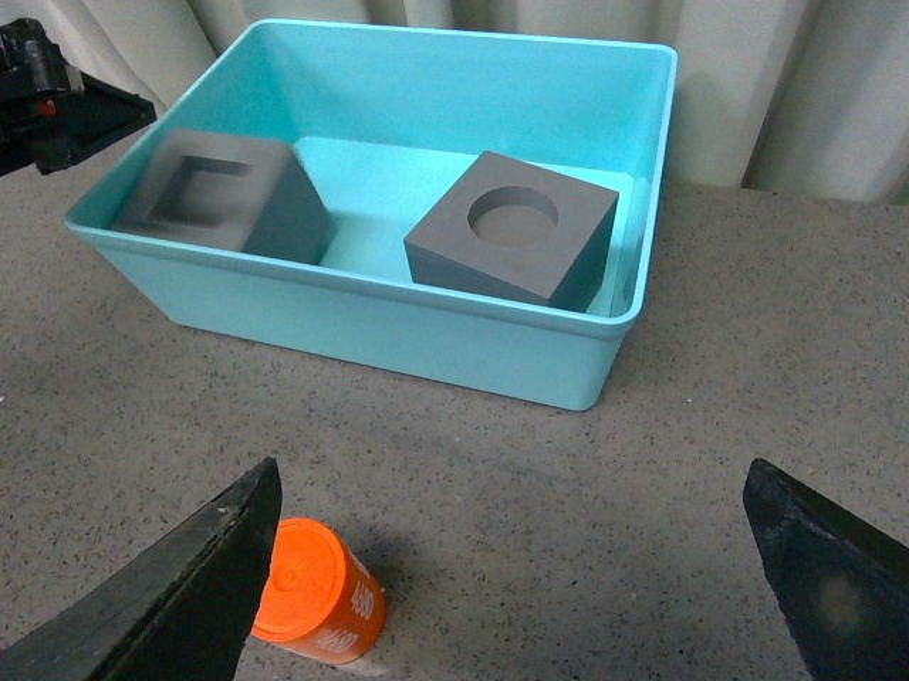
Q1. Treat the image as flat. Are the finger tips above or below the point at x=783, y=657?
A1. Above.

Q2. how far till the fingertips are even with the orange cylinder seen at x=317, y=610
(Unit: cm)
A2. 5.4 cm.

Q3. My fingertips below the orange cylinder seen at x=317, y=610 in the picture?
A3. No.

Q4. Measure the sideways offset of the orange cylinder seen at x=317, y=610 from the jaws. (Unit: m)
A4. 0.058 m left.

